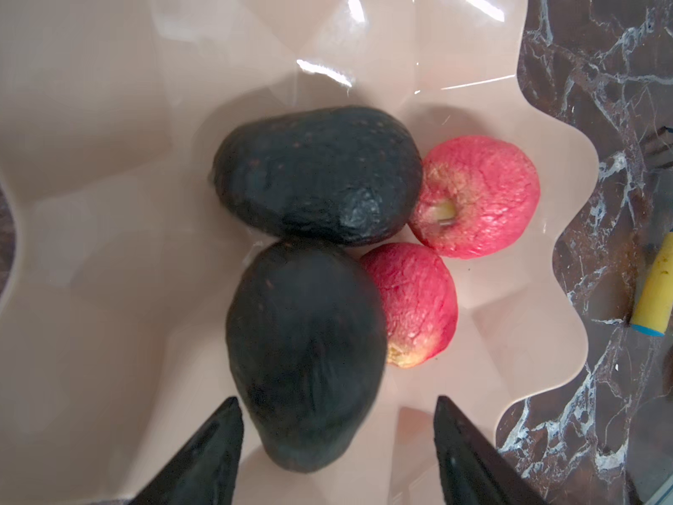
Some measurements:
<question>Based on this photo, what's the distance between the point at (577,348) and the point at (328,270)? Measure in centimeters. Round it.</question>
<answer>About 15 cm.</answer>
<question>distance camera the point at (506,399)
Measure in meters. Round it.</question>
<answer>About 0.16 m.</answer>
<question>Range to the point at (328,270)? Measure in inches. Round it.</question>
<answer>About 4 in.</answer>
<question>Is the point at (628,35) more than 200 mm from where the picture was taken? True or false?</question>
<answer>True.</answer>
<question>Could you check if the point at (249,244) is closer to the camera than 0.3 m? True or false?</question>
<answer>True.</answer>
